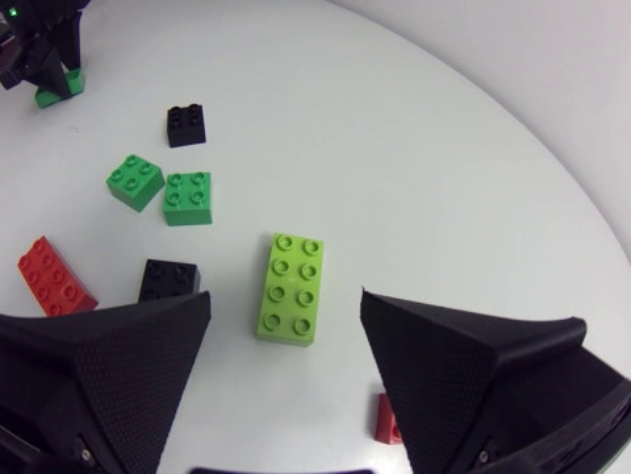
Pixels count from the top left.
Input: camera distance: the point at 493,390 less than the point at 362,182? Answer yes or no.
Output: yes
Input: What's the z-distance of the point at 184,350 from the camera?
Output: approximately 3.4 inches
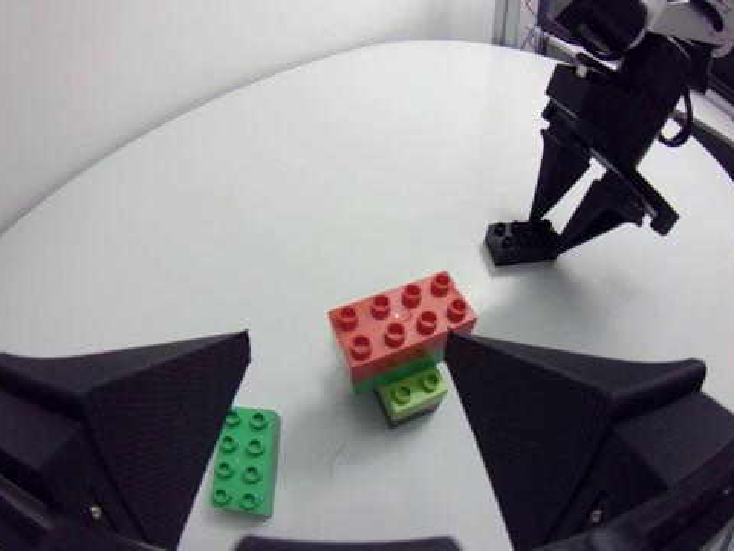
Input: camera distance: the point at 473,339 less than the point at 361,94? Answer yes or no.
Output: yes
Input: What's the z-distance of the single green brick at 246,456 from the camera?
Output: approximately 6.5 inches
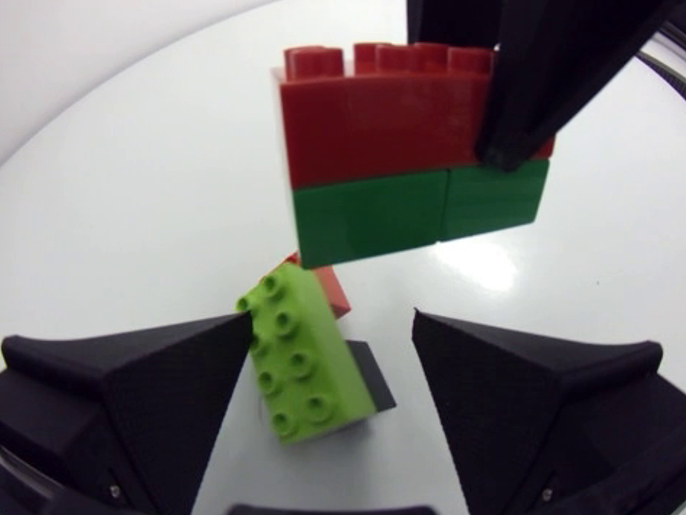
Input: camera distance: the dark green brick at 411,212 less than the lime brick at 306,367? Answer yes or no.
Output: yes
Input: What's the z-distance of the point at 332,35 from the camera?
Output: approximately 14.8 inches
